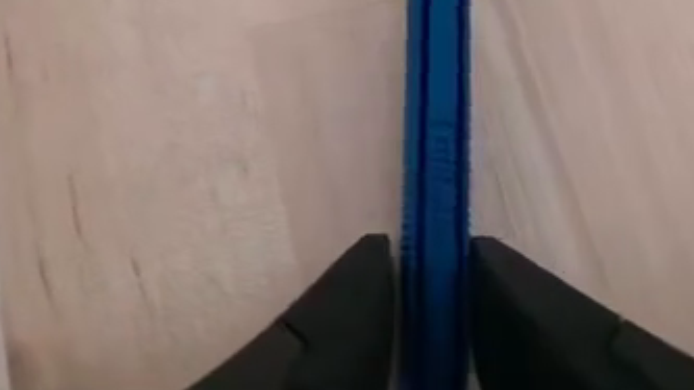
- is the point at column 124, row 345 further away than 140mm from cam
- No
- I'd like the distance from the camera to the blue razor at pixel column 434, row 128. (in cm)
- It's about 10.4cm away.
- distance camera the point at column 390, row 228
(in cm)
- Its depth is about 11.2cm.
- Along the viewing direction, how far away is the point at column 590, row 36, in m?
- 0.123m from the camera.
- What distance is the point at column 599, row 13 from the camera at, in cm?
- Maybe 12.4cm.
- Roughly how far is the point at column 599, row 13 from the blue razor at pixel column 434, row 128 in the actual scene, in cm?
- Roughly 4.6cm in a straight line.
